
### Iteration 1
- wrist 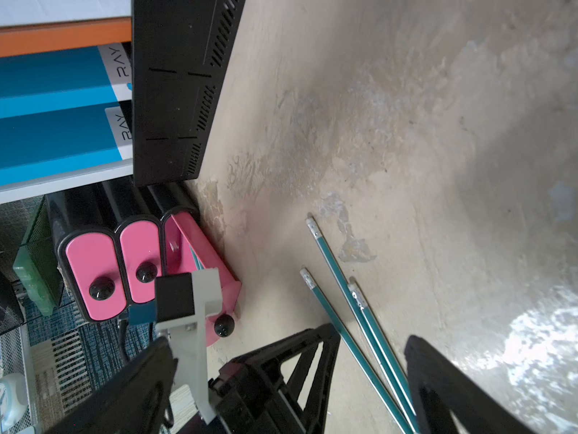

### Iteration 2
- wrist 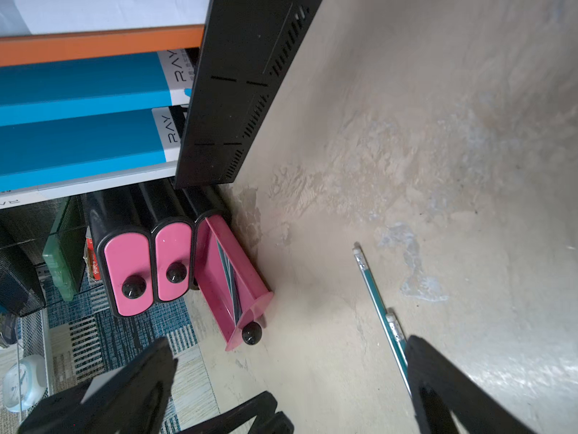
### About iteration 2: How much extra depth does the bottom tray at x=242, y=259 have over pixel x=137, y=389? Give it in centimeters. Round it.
29 cm

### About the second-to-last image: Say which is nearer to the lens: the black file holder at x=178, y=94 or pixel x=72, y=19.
pixel x=72, y=19

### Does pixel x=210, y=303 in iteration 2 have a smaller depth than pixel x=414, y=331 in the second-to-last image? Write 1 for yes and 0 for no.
0

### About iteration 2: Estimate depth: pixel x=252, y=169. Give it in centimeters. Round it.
34 cm

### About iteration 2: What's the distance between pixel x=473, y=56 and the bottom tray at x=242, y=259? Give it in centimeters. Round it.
32 cm

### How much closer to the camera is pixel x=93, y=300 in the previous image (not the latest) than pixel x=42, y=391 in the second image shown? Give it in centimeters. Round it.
21 cm

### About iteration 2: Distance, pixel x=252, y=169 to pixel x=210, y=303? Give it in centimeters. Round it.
27 cm

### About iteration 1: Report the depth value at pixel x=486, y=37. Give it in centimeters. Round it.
11 cm

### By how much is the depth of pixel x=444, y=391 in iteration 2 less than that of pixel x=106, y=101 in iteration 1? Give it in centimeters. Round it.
17 cm

